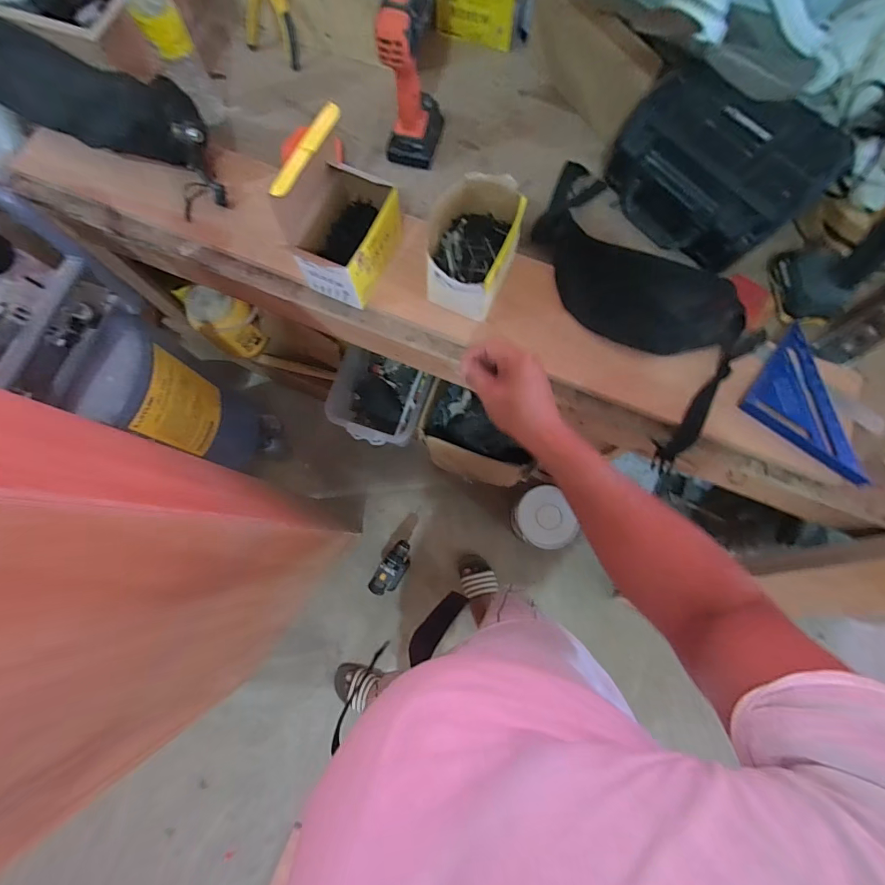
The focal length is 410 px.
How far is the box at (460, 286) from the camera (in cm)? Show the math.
Endpoints: (504, 174), (457, 314)
Real span ≈ 21.1 cm
Span in pixels = sqrt((504 - 457)^2 + (314 - 174)^2) = 148 px
Distance = focal length * real span / span in pixels = 410 * 21.1 / 148 = 58.5 cm
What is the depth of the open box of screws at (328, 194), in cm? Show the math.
Endpoints: (328, 103), (362, 308)
Real span ≈ 28.1 cm
Span in pixels = sqrt((362 - 328)^2 + (308 - 103)^2) = 208 px
Distance = focal length * real span / span in pixels = 410 * 28.1 / 208 = 55.4 cm
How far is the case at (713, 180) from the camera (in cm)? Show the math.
Endpoints: (638, 102), (802, 213)
Real span ≈ 29.4 cm
Span in pixels = sqrt((802 - 638)^2 + (213 - 102)^2) = 198 px
Distance = focal length * real span / span in pixels = 410 * 29.4 / 198 = 60.9 cm
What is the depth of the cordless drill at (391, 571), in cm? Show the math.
Endpoints: (406, 540), (375, 595)
Real span ≈ 19.4 cm
Span in pixels = sqrt((406 - 375)^2 + (595 - 540)^2) = 63 px
Distance = focal length * real span / span in pixels = 410 * 19.4 / 63 = 126.3 cm
